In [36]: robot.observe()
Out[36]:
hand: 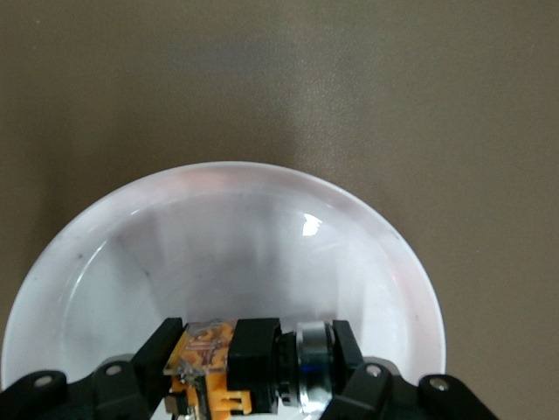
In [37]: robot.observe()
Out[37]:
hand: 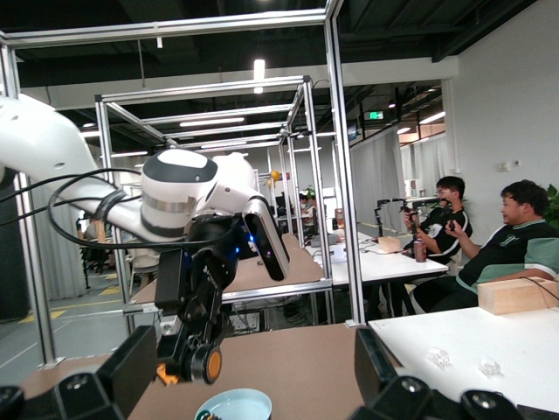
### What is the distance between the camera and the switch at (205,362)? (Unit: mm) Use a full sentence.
Seen from the camera, the switch at (205,362) lies at a depth of 446 mm.

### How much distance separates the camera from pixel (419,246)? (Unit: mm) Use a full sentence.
In camera coordinates, pixel (419,246) has a depth of 2279 mm.

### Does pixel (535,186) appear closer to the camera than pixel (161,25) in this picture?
no

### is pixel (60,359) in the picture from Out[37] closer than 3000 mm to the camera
yes

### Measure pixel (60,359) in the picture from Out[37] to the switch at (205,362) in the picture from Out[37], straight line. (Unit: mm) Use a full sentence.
The switch at (205,362) in the picture from Out[37] lies at a distance from pixel (60,359) in the picture from Out[37] of about 1126 mm.

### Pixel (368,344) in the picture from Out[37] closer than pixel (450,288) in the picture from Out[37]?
yes

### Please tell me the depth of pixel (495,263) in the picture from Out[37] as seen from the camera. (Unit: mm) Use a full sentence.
By my estimate, pixel (495,263) in the picture from Out[37] is 2025 mm from the camera.

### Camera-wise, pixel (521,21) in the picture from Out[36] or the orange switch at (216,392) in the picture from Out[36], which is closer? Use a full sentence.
Weighing pixel (521,21) in the picture from Out[36] against the orange switch at (216,392) in the picture from Out[36] for camera distance, the nearer is the orange switch at (216,392) in the picture from Out[36].

